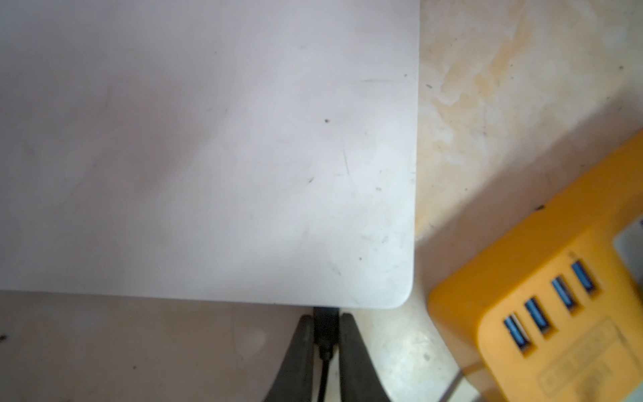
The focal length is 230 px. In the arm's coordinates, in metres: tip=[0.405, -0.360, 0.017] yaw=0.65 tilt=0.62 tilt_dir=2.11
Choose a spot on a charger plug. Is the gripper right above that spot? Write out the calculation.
Charger plug: at (326, 321)
Going straight down, the gripper lands at: (324, 326)
Offset right in the image ~ 0.000 m
Offset up in the image ~ 0.004 m
Image right, in the arm's axes = (cos(yaw), sin(yaw)) = (cos(0.65), sin(0.65)) = (0.796, 0.605)
Image up, in the arm's axes = (-sin(yaw), cos(yaw)) = (-0.605, 0.796)
Move = offset right * image right + offset up * image up = 0.000 * (0.796, 0.605) + 0.004 * (-0.605, 0.796) = (-0.002, 0.003) m
New position = tip + move = (0.405, -0.360) + (-0.002, 0.003) = (0.403, -0.357) m
Length of the move = sqrt((-0.002)**2 + 0.003**2) = 0.004 m
Lined up (within 0.02 m)? 0.004 < 0.02, so yes
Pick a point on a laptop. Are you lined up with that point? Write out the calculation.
Laptop: at (208, 146)
Going straight down, the gripper lands at: (324, 326)
Offset right in the image ~ -0.046 m
Offset up in the image ~ 0.068 m
Image right, in the arm's axes = (cos(yaw), sin(yaw)) = (cos(0.65), sin(0.65)) = (0.796, 0.605)
Image up, in the arm's axes = (-sin(yaw), cos(yaw)) = (-0.605, 0.796)
Move = offset right * image right + offset up * image up = -0.046 * (0.796, 0.605) + 0.068 * (-0.605, 0.796) = (-0.078, 0.026) m
New position = tip + move = (0.405, -0.360) + (-0.078, 0.026) = (0.327, -0.334) m
Length of the move = sqrt((-0.078)**2 + 0.026**2) = 0.082 m
Lined up (within 0.02 m)? 0.082 >= 0.02, so no
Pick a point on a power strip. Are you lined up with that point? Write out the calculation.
Power strip: at (542, 296)
Going straight down, the gripper lands at: (324, 326)
Offset right in the image ~ 0.074 m
Offset up in the image ~ 0.016 m
Image right, in the arm's axes = (cos(yaw), sin(yaw)) = (cos(0.65), sin(0.65)) = (0.796, 0.605)
Image up, in the arm's axes = (-sin(yaw), cos(yaw)) = (-0.605, 0.796)
Move = offset right * image right + offset up * image up = 0.074 * (0.796, 0.605) + 0.016 * (-0.605, 0.796) = (0.049, 0.058) m
New position = tip + move = (0.405, -0.360) + (0.049, 0.058) = (0.454, -0.302) m
Length of the move = sqrt(0.049**2 + 0.058**2) = 0.076 m
Lined up (within 0.02 m)? 0.076 >= 0.02, so no
